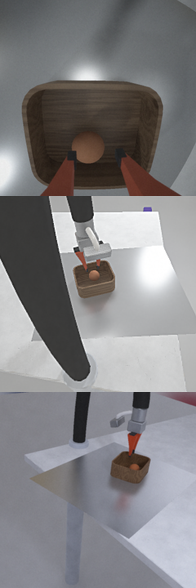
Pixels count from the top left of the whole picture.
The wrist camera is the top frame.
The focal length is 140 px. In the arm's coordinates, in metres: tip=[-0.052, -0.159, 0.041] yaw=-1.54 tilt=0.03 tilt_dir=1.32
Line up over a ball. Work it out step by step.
Ball: at (88, 147)
Going straight down, the gripper lands at: (92, 124)
Offset right in the picture ≈ -0.005 m
Offset up in the picture ≈ -0.012 m
Picture right, in the arm's axes = (cos(yaw), sin(yaw)) = (cos(-1.54), sin(-1.54)) = (0.031, -1.000)
Picture up, in the arm's axes = (-sin(yaw), cos(yaw)) = (1.000, 0.031)
Move = offset right × picture right + offset up × picture up = -0.005 × (0.031, -1.000) + (-0.012) × (1.000, 0.031) = (-0.012, 0.005) m
Target = tip + move = (-0.052, -0.159) + (-0.012, 0.005) = (-0.064, -0.154) m
Distance to move = √((-0.012)² + 0.005²) = 0.013 m
Lined up before the move (within 0.02 m)? 0.013 < 0.02, so yes
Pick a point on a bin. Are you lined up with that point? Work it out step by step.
Bin: at (96, 114)
Going straight down, the gripper lands at: (92, 124)
Offset right in the picture ≈ 0.005 m
Offset up in the picture ≈ 0.014 m
Picture right, in the arm's axes = (cos(yaw), sin(yaw)) = (cos(-1.54), sin(-1.54)) = (0.031, -1.000)
Picture up, in the arm's axes = (-sin(yaw), cos(yaw)) = (1.000, 0.031)
Move = offset right × picture right + offset up × picture up = 0.005 × (0.031, -1.000) + 0.014 × (1.000, 0.031) = (0.014, -0.005) m
Target = tip + move = (-0.052, -0.159) + (0.014, -0.005) = (-0.038, -0.164) m
Distance to move = √(0.014² + (-0.005)²) = 0.015 m
Lined up (within 0.02 m)? 0.015 < 0.02, so yes
